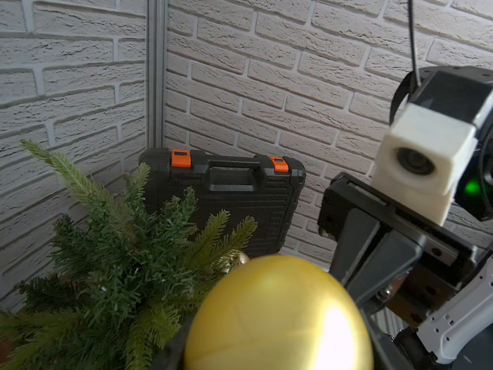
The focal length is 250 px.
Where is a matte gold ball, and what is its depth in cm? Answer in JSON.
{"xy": [279, 337], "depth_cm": 7.3}
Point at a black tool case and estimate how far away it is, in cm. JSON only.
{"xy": [242, 186], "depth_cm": 59.9}
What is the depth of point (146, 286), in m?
0.215
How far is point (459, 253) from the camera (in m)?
0.167
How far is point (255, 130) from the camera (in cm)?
71.3
